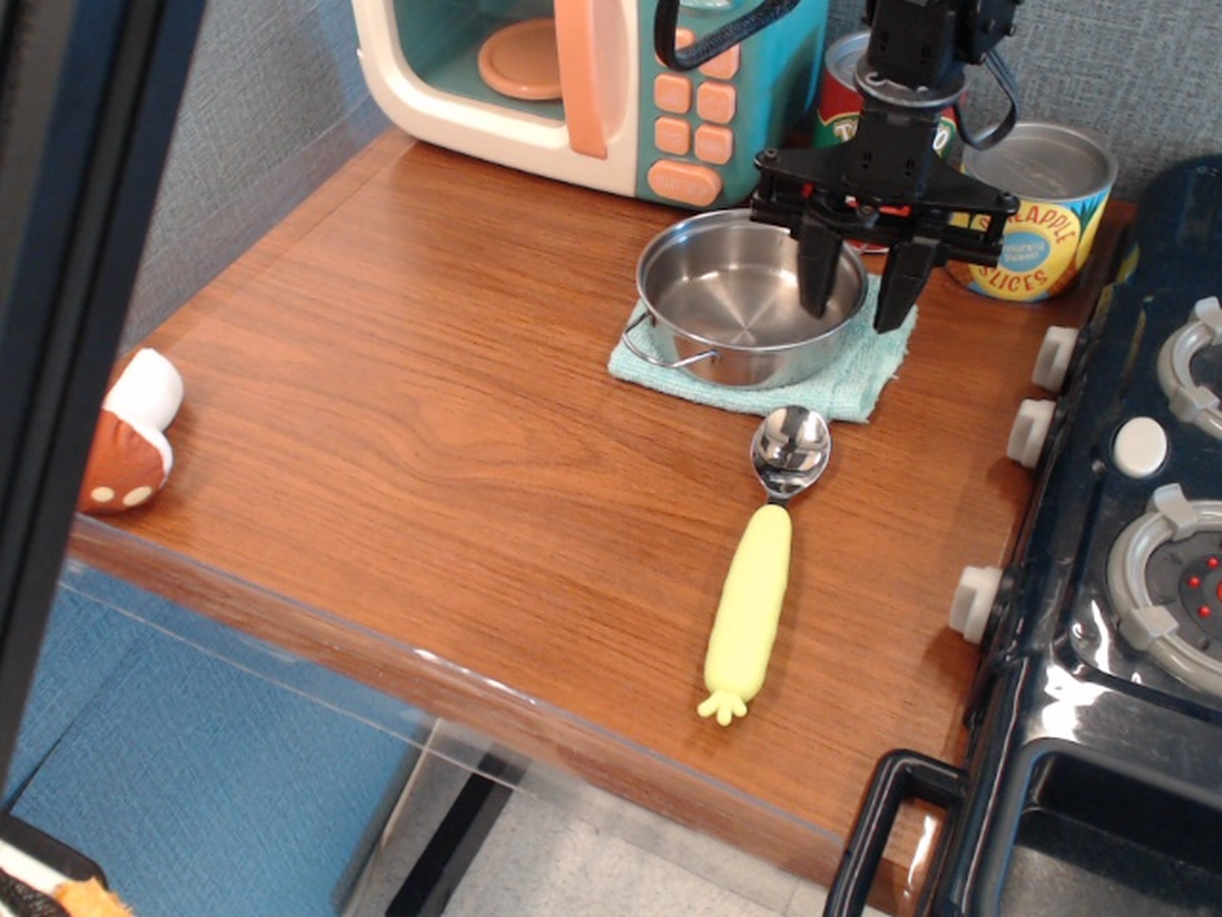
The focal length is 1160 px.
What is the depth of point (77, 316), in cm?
15.9
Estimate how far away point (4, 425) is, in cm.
15.7
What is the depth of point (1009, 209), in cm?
44.6
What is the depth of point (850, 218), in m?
0.470
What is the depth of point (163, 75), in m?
0.155
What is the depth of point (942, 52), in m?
0.401
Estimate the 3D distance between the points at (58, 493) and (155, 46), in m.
0.065
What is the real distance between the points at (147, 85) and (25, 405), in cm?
4.6
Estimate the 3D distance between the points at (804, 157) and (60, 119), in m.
0.361
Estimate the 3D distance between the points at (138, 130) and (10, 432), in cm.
4.4
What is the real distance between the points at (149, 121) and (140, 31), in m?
0.012
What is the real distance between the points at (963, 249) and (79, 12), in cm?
38.3
